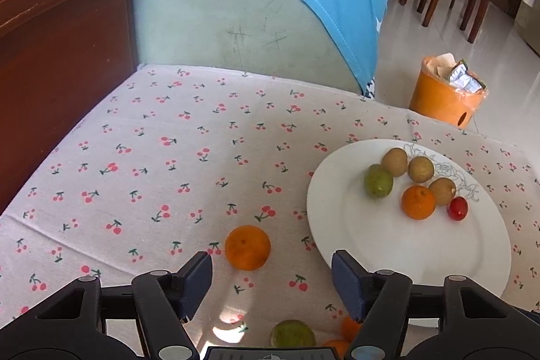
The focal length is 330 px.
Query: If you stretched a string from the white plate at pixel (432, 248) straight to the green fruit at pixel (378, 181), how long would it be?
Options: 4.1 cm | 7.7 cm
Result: 7.7 cm
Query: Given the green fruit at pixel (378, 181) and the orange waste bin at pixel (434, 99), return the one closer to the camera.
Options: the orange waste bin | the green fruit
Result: the green fruit
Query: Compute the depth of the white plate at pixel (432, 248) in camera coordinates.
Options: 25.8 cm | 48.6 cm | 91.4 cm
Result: 25.8 cm
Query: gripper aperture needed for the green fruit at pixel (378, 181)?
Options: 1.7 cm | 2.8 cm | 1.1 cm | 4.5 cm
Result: 2.8 cm
